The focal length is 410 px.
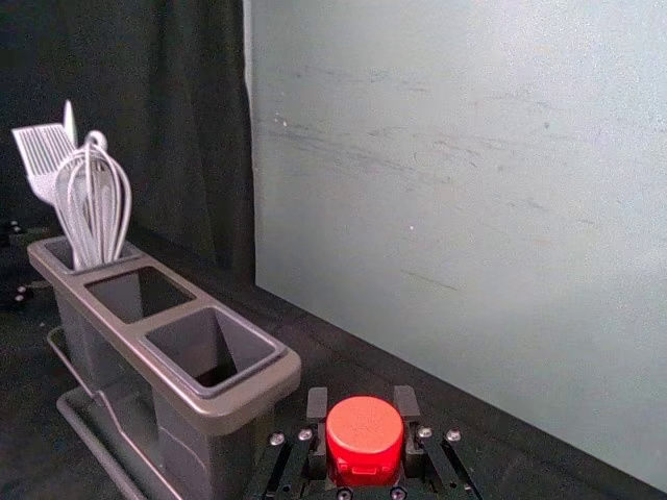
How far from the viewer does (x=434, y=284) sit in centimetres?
75.9

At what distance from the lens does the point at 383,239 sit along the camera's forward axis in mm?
799

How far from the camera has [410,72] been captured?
26.37 inches

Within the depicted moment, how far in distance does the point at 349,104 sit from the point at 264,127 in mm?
232

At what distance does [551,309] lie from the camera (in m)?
0.642

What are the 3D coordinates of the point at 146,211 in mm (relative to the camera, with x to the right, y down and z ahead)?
(-413, -87, 906)

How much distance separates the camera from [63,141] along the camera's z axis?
28.0 centimetres

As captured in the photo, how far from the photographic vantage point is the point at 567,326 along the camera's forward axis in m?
0.635

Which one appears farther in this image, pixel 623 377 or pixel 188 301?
pixel 623 377

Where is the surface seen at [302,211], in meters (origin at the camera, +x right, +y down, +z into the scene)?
(-0.066, -0.086, 0.903)

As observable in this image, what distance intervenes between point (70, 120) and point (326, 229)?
0.613 meters

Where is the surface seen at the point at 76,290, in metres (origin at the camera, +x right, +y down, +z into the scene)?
(-0.159, 0.024, 0.252)

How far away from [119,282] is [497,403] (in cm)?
70.2

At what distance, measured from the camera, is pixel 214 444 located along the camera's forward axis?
196mm

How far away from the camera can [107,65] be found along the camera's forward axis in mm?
745

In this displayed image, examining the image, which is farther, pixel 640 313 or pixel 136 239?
pixel 136 239

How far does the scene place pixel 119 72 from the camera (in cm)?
76.3

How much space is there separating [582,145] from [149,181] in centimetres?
80.8

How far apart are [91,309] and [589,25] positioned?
62.6 centimetres

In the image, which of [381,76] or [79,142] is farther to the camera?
[79,142]

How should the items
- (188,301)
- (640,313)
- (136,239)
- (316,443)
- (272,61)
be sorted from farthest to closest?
(272,61), (136,239), (640,313), (188,301), (316,443)

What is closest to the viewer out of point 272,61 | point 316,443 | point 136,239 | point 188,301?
point 316,443

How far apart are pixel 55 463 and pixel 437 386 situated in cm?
34.7
